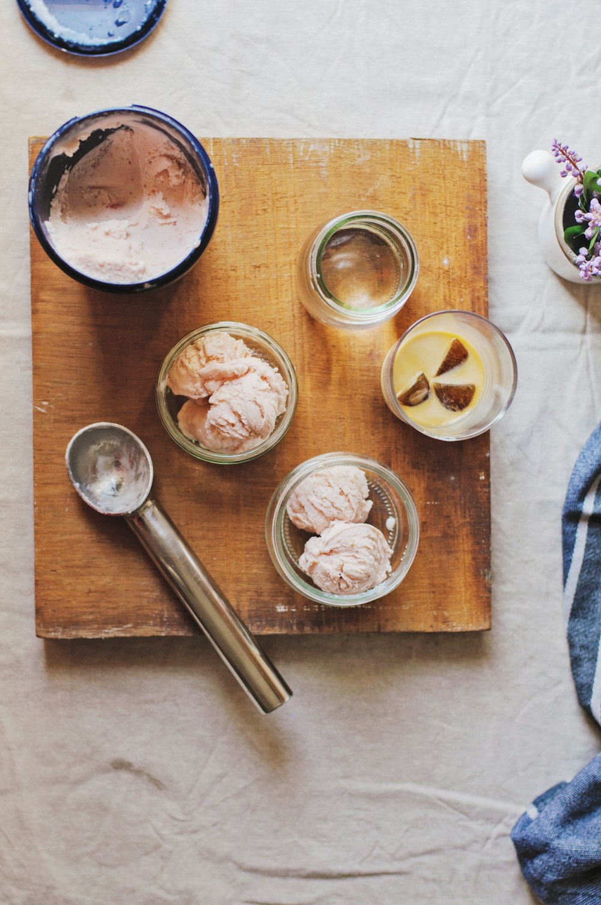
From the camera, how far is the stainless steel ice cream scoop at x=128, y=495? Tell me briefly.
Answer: The stainless steel ice cream scoop at x=128, y=495 sits about 23.0 inches away.
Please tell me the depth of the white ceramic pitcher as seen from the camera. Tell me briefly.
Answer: It's 24.2 inches away.
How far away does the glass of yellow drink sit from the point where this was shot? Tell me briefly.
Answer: Depth: 23.1 inches.
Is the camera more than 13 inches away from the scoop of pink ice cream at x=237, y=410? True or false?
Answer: True
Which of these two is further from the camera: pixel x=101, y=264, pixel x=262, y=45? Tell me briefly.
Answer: Pixel x=262, y=45 is farther.
